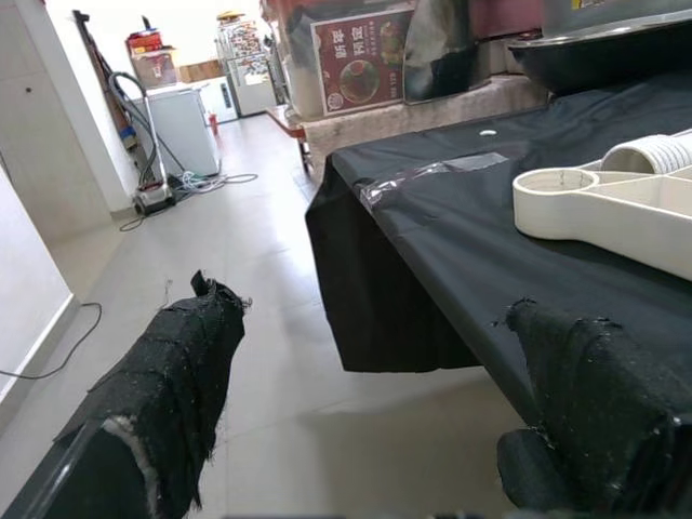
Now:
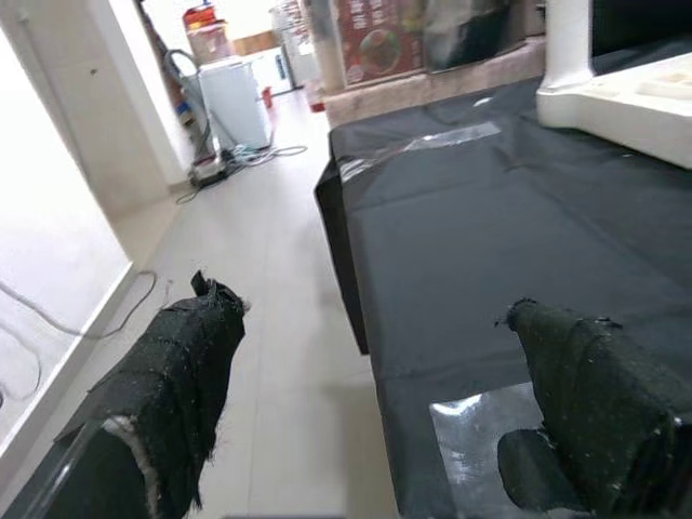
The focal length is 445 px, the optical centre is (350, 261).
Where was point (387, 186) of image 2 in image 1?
[427, 207]
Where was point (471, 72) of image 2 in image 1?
[446, 105]
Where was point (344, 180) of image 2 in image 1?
[372, 201]
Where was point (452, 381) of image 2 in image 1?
hidden
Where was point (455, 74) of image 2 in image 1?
[431, 105]
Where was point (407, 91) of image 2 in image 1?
[386, 119]
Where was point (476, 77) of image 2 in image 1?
[450, 109]
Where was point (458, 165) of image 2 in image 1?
[493, 188]
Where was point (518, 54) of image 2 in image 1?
[487, 90]
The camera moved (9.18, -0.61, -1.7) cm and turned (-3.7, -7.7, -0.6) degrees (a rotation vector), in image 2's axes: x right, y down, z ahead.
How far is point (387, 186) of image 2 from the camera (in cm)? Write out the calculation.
In image 1: (427, 207)
Lens distortion: small
Corrected for the turn = (427, 207) rotated by (3.7, 7.7, 0.6) degrees = (492, 176)
Shift in x = 492 - 387 = 105 px
Pixels from centre = 492 - 350 = 142 px
Depth = (focal length × move right - pixels from centre × move ahead) / shift = (445 × 9.18 - 142 × (-1.7)) / 105 = (4085.1 - (-241.4)) / 105 = 4326.5 / 105 = 41.2 cm
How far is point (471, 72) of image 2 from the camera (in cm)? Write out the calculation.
In image 1: (446, 105)
Lens distortion: small
Corrected for the turn = (446, 105) rotated by (3.7, 7.7, 0.6) degrees = (516, 66)
Shift in x = 516 - 471 = 45 px
Pixels from centre = 516 - 350 = 166 px
Depth = (focal length × move right - pixels from centre × move ahead) / shift = (445 × 9.18 - 166 × (-1.7)) / 45 = (4085.1 - (-282.2)) / 45 = 4367.3 / 45 = 97.1 cm
